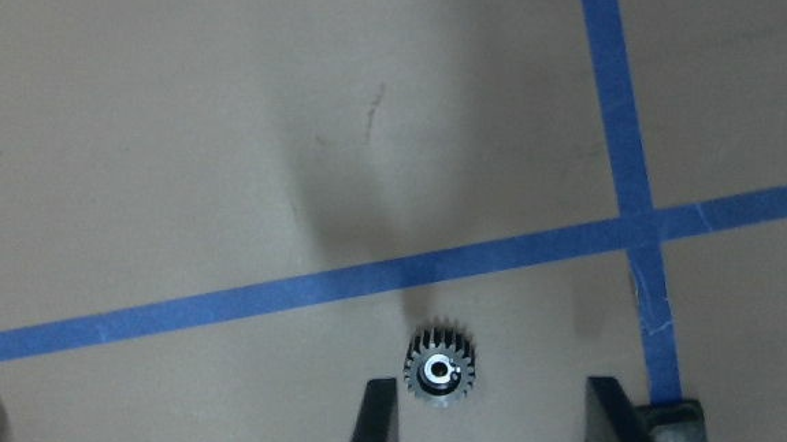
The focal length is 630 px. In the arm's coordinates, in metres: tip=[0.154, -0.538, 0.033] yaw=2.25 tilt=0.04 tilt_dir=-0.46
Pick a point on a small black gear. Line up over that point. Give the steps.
Small black gear: pixel (440, 361)
Going straight down, the gripper lands at: (486, 351)
Offset right in the picture ~ -0.013 m
Offset up in the picture ~ -0.001 m
Picture right, in the arm's axes = (cos(yaw), sin(yaw)) = (cos(2.25), sin(2.25)) = (-0.628, 0.778)
Picture up, in the arm's axes = (-sin(yaw), cos(yaw)) = (-0.778, -0.628)
Move = offset right * picture right + offset up * picture up = -0.013 * (-0.628, 0.778) + (-0.001) * (-0.778, -0.628) = (0.009, -0.009) m
Goal = tip + move = (0.154, -0.538) + (0.009, -0.009) = (0.163, -0.547) m
Distance to move = sqrt(0.009**2 + (-0.009)**2) = 0.013 m
Lined up already (within 0.02 m)? 0.013 < 0.02, so yes
